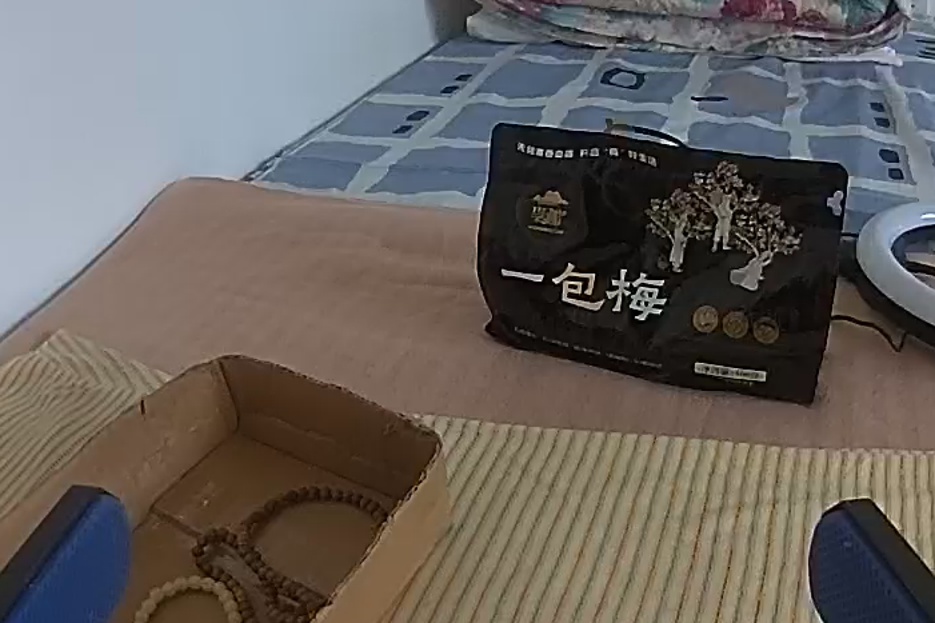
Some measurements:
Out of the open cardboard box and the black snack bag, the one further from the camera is the black snack bag.
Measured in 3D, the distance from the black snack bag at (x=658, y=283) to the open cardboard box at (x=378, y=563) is 25.6 cm.
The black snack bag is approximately 15.1 cm in width.
